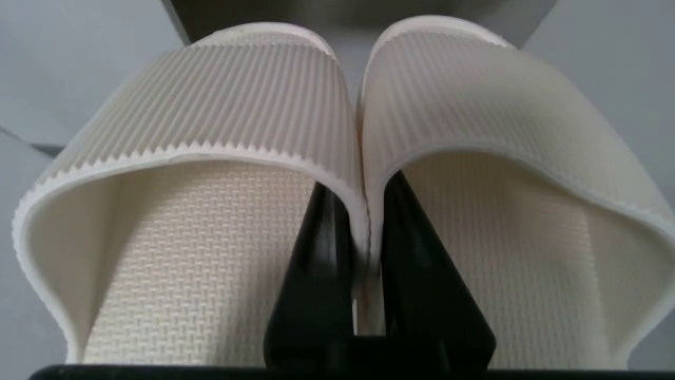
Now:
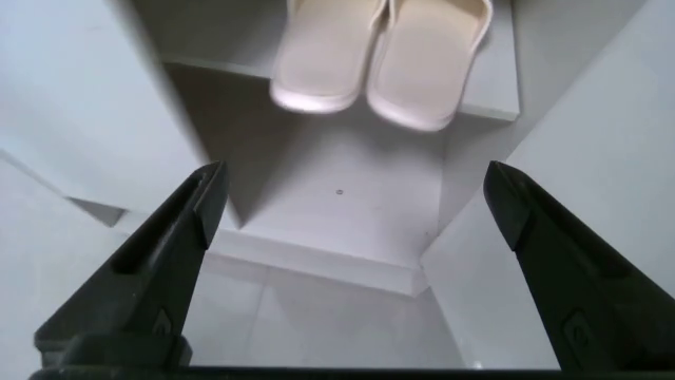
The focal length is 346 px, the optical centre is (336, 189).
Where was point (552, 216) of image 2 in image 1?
on the gripper
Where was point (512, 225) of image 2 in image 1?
on the gripper
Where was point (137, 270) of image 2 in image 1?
on the gripper
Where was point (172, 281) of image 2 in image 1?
on the gripper
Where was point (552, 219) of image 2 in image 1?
on the gripper
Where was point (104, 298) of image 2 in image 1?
on the gripper
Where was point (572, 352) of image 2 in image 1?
on the gripper
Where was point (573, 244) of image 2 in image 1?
on the gripper
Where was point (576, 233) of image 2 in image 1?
on the gripper
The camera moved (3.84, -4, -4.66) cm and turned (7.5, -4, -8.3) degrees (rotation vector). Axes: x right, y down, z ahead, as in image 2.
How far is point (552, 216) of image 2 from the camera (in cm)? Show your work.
Match in image 1: it moves with the camera, so can't triangulate
Estimated depth ≈ 9.1 cm
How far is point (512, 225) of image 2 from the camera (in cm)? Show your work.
Match in image 1: it moves with the camera, so can't triangulate
Estimated depth ≈ 10.7 cm
